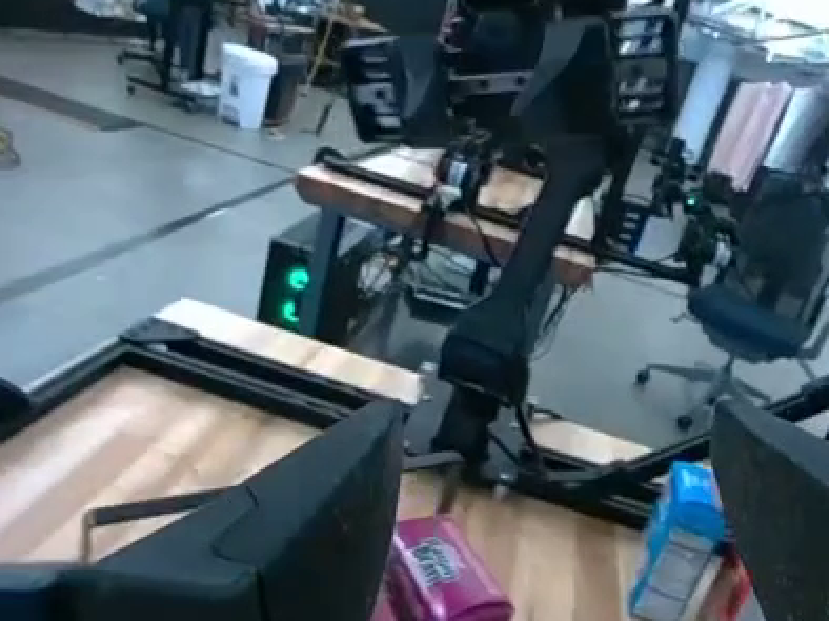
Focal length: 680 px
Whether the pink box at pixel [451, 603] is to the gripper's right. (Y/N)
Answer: N
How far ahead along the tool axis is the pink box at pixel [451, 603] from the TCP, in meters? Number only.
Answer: 0.16
